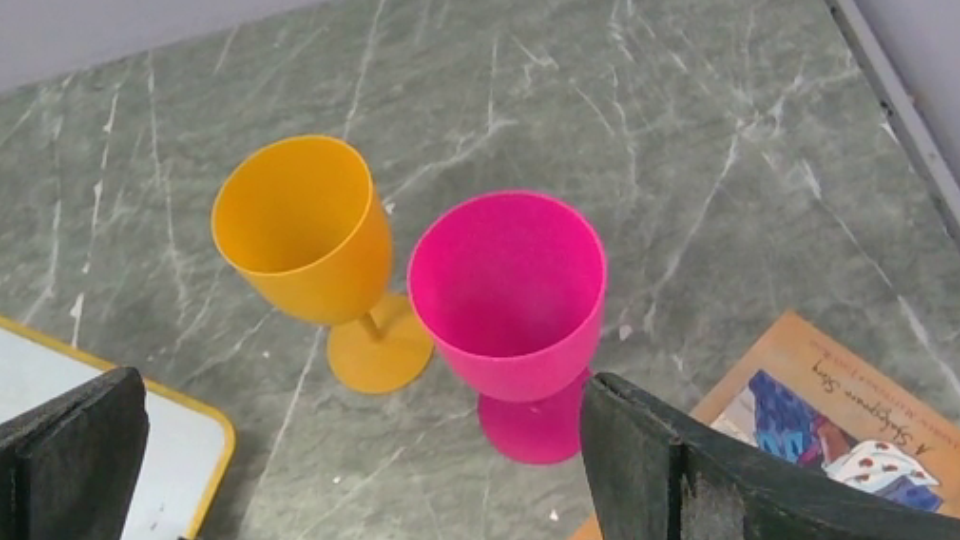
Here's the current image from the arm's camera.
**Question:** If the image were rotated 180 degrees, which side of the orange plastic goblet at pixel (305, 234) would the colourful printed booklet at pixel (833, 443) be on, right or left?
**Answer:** Left

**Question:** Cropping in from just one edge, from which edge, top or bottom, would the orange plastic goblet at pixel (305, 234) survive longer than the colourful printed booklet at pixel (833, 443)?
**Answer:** Bottom

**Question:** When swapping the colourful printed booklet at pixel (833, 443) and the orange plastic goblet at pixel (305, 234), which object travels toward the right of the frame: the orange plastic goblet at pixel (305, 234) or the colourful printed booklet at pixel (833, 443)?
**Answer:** The orange plastic goblet

